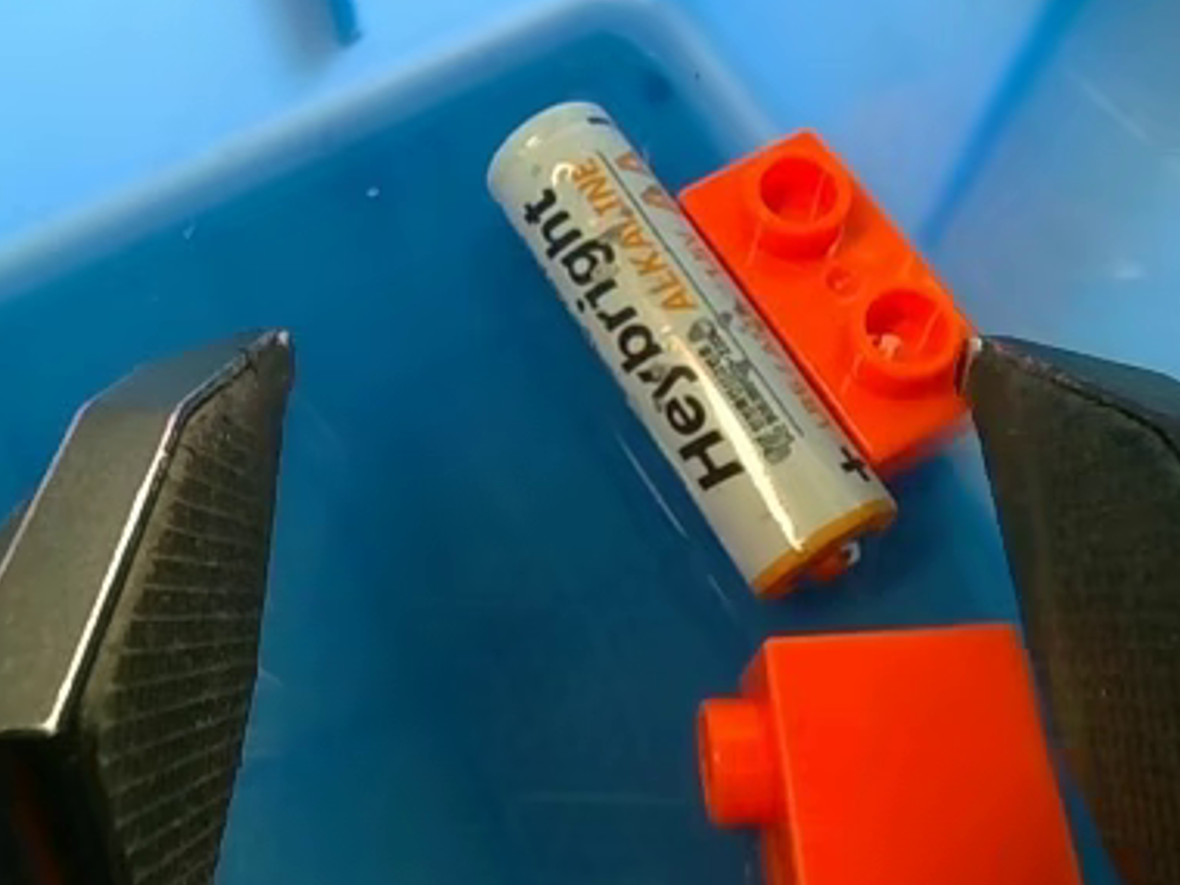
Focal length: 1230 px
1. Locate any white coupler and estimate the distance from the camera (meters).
No white coupler in this image
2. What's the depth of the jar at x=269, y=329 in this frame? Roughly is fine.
Jar not visible
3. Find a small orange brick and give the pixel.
x=830, y=296
